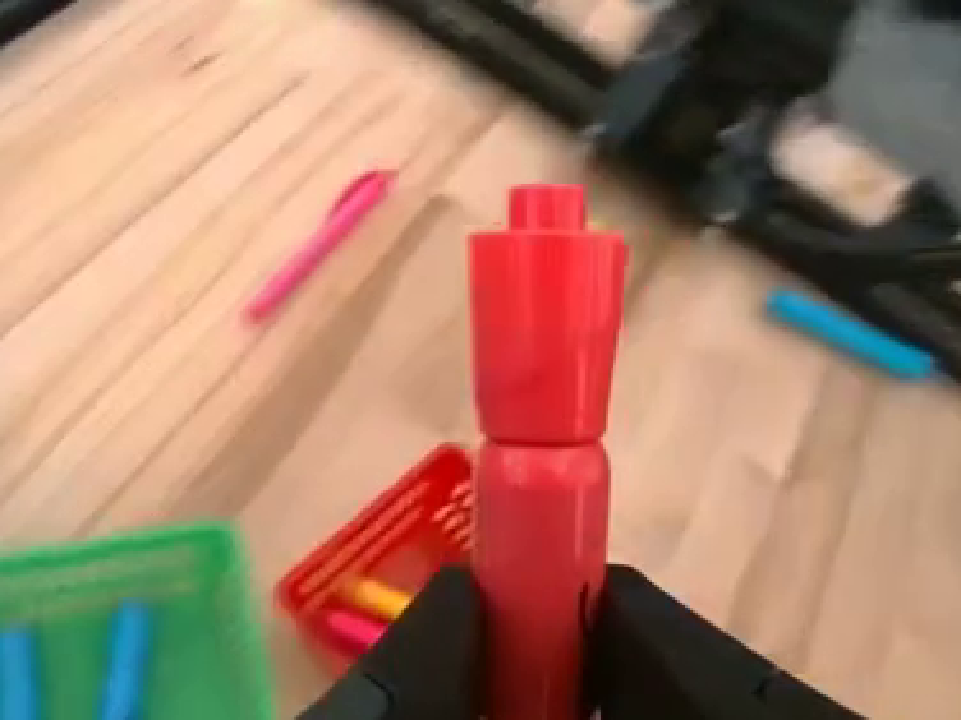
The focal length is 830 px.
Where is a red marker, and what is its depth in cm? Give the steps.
Position in the image: (548, 266)
Endpoints: (474, 552), (604, 552)
Apparent size = 604 - 474 = 130 px
Actual size ~ 1.5 cm
Distance = focal length * actual size / apparent size = 830 * 1.5 / 130 = 9.6 cm
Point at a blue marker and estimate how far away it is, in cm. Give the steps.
Position in the image: (821, 320)
Endpoints: (769, 297), (933, 375)
Apparent size = sqrt((933 - 769)**2 + (375 - 297)**2) = 182 px
Actual size ~ 12.8 cm
Distance = focal length * actual size / apparent size = 830 * 12.8 / 182 = 58.4 cm
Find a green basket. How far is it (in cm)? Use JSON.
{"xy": [180, 570], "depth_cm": 34.7}
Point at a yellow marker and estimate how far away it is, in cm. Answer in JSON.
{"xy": [361, 588], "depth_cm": 37.7}
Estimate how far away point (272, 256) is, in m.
0.465
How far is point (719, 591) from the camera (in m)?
0.457
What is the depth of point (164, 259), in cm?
44.5
